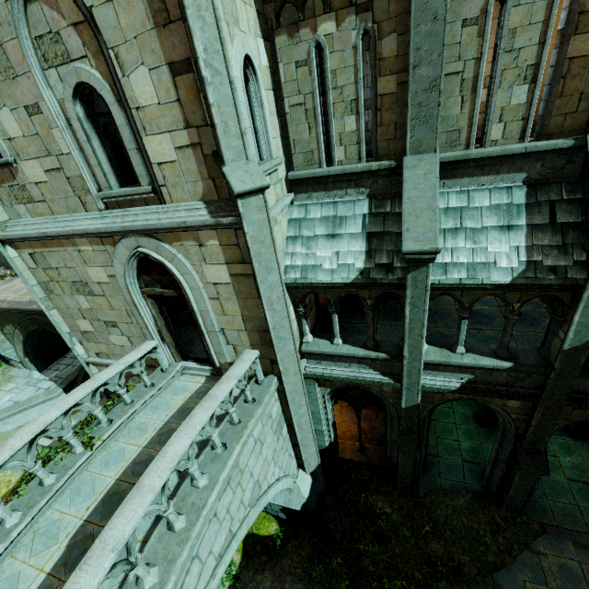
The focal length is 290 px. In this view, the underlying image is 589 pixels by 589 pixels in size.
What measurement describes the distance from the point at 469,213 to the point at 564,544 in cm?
1057

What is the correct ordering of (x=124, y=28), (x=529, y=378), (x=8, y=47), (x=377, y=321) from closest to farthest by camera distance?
(x=124, y=28)
(x=8, y=47)
(x=529, y=378)
(x=377, y=321)

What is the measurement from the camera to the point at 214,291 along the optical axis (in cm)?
687

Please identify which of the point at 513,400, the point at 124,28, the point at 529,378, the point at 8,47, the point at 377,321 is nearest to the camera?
the point at 124,28

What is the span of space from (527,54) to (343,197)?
4.11m

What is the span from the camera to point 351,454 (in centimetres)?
1139

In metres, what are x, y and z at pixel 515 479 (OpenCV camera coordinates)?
(6.45, 5.40, 8.58)

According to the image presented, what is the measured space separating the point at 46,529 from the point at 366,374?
762cm

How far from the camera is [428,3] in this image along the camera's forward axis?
5145 mm

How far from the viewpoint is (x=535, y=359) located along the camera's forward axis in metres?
7.11

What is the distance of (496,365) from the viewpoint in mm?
7199

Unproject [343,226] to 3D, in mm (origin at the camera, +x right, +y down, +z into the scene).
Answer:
(1223, -1680, 7312)

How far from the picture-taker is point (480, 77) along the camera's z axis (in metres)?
5.61

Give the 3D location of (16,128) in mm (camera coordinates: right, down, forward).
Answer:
(-5956, -3554, 6301)

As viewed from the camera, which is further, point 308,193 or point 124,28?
point 308,193

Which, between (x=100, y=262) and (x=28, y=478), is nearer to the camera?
(x=28, y=478)

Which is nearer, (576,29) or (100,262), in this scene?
(576,29)

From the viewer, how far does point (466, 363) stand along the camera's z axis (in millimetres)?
7426

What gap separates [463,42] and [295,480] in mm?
11849

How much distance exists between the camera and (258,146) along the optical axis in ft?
21.8

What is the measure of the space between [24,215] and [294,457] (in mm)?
10363

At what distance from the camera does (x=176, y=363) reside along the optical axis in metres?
8.86

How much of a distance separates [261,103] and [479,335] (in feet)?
29.7
